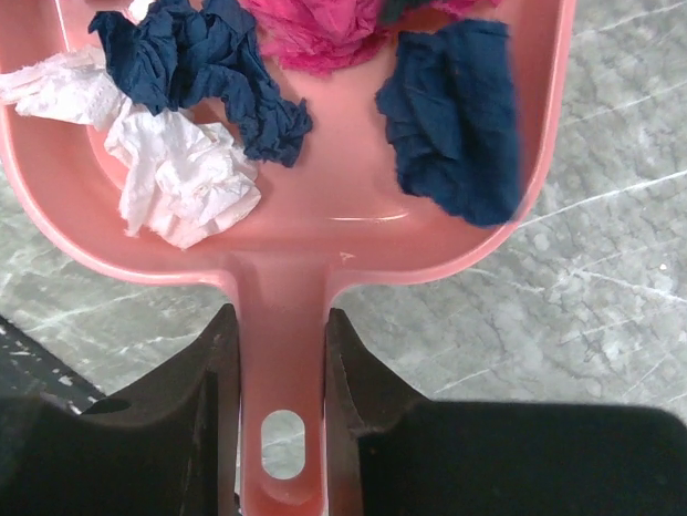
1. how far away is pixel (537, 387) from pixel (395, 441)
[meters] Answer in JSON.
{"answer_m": 0.260}
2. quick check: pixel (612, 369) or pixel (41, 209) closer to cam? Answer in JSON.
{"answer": "pixel (41, 209)"}
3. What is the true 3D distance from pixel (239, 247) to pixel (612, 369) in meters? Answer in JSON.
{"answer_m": 0.236}
